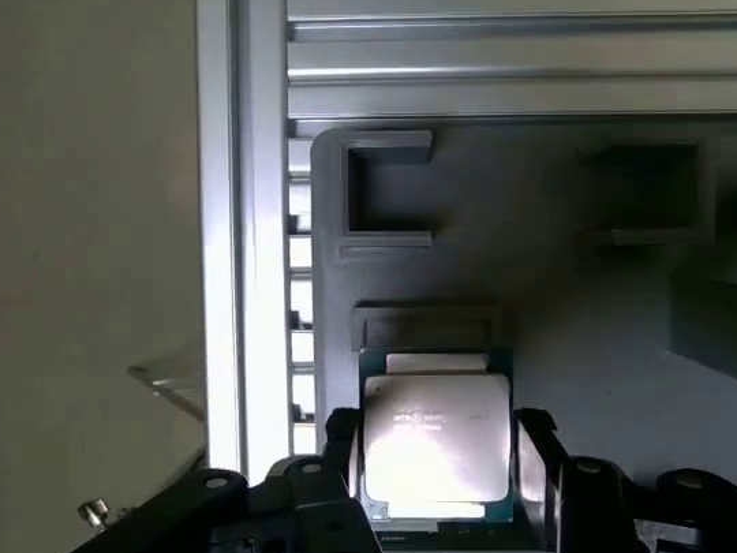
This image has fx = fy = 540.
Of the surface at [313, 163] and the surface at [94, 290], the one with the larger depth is the surface at [94, 290].
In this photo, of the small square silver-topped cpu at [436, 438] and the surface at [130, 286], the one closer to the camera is the small square silver-topped cpu at [436, 438].
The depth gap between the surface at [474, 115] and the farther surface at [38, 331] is ninety-three centimetres.
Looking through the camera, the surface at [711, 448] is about twenty-one centimetres away.
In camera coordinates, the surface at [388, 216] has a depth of twenty-one centimetres.
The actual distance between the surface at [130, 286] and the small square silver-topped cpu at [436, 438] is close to one hundred eleven centimetres.
